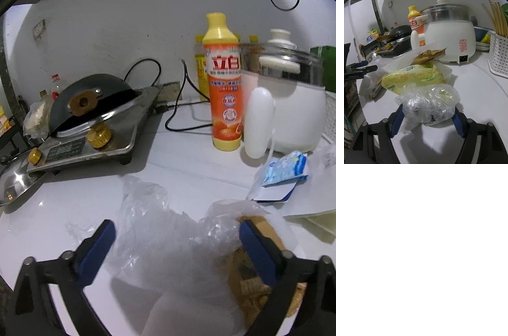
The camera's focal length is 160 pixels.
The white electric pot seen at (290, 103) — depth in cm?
15.9 cm.
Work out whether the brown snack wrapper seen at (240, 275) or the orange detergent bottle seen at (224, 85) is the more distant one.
The orange detergent bottle.
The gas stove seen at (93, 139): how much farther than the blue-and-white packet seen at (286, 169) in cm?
4.5 cm.
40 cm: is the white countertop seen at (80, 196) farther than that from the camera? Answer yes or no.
No.
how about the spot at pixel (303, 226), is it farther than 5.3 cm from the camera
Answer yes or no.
Yes.
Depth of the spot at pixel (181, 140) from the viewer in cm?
33.2 cm.
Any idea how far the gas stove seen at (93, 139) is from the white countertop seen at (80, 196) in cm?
11.4 cm.
